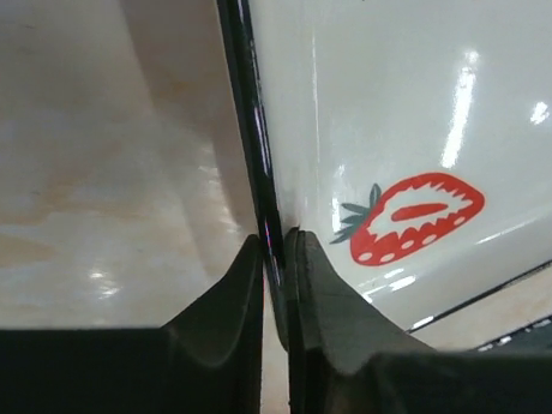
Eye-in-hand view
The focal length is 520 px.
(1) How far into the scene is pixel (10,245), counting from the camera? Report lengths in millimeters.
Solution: 156 mm
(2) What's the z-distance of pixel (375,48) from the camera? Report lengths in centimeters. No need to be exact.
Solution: 14 cm
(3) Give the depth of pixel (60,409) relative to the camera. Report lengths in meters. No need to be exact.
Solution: 0.03 m
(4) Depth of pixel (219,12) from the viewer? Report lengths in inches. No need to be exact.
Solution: 5 in
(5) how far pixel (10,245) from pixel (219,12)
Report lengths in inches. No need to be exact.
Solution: 4 in
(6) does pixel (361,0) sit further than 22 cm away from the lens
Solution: no
